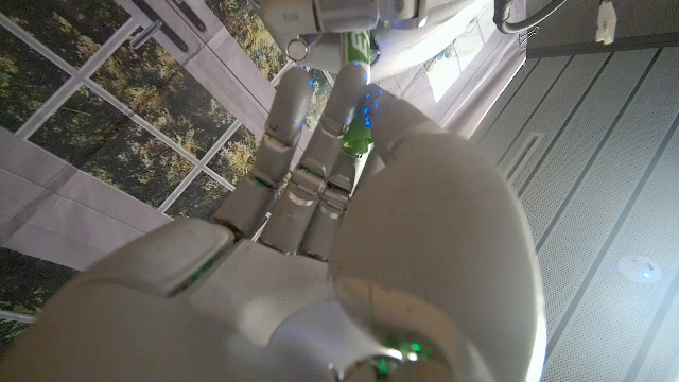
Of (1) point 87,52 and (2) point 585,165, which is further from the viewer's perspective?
(2) point 585,165

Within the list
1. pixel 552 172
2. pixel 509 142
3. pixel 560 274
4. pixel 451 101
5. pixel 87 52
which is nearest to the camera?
pixel 87 52

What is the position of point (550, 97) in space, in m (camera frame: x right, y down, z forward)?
(1.400, -0.642, 1.609)

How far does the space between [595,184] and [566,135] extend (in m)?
0.36

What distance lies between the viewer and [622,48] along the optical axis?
5.004 ft

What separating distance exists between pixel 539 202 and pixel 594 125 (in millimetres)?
552

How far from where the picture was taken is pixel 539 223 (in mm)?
1235

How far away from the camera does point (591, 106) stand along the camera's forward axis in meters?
1.43

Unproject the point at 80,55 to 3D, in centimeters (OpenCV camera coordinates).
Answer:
(-39.0, -19.7, 35.2)

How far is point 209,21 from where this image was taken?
41.7cm

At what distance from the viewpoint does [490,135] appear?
5.556 ft

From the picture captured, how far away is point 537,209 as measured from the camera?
1.27 metres

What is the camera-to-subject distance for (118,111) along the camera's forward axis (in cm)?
39.4

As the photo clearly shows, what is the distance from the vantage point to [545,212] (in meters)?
1.24

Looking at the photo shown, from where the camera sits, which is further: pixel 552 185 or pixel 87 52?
pixel 552 185

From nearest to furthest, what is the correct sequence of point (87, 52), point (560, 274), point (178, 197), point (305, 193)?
point (305, 193), point (87, 52), point (178, 197), point (560, 274)

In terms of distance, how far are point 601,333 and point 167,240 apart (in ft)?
4.64

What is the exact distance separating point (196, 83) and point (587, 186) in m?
1.70

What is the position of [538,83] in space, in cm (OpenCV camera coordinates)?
(141.6, -78.1, 172.5)

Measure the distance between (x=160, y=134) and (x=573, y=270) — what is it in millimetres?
1544

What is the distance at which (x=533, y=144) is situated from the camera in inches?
58.65

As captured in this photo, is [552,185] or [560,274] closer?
[560,274]

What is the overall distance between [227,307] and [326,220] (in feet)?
0.22
